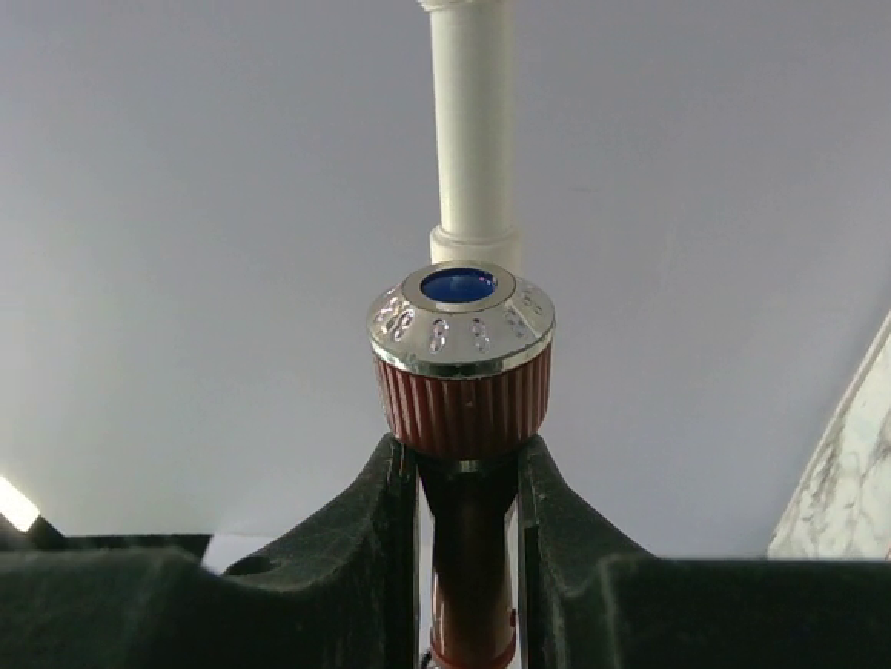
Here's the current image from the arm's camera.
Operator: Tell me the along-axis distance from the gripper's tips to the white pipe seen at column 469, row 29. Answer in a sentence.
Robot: The approach depth from the fingertips to the white pipe seen at column 469, row 29 is about 10.3 cm.
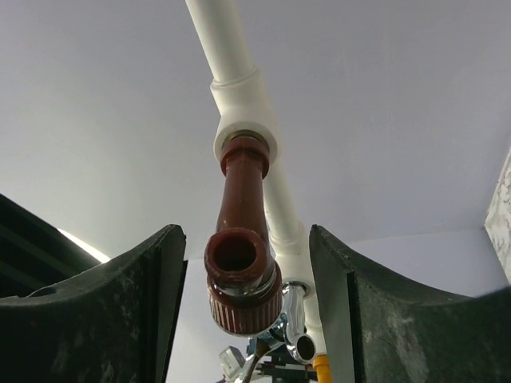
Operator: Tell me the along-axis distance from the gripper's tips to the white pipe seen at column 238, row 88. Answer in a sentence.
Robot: The approach depth from the fingertips to the white pipe seen at column 238, row 88 is about 8.5 cm.
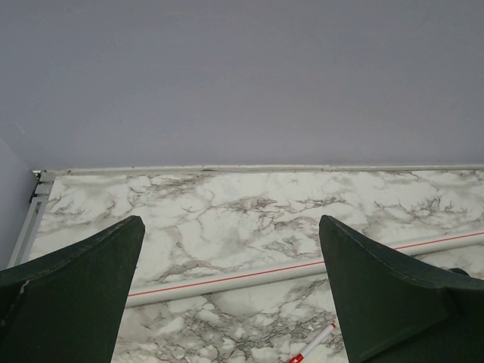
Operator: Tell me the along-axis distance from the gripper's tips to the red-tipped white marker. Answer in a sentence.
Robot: The approach depth from the fingertips to the red-tipped white marker is about 4.2 cm.
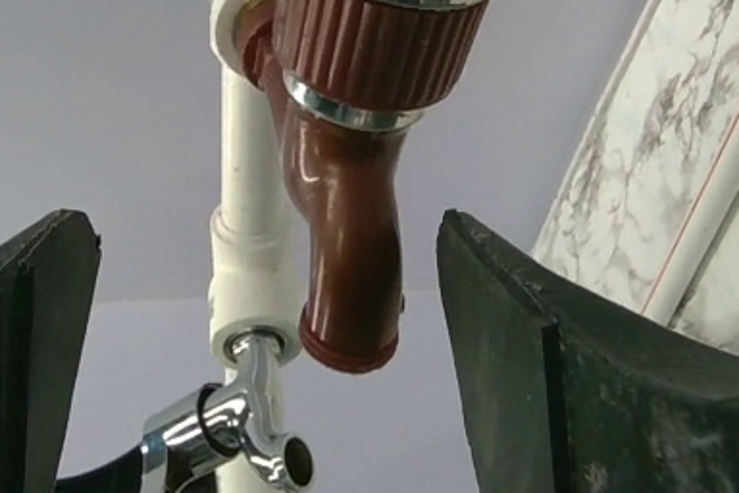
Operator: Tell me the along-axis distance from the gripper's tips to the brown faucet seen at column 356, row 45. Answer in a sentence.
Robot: The approach depth from the fingertips to the brown faucet seen at column 356, row 45 is about 1.0 cm.
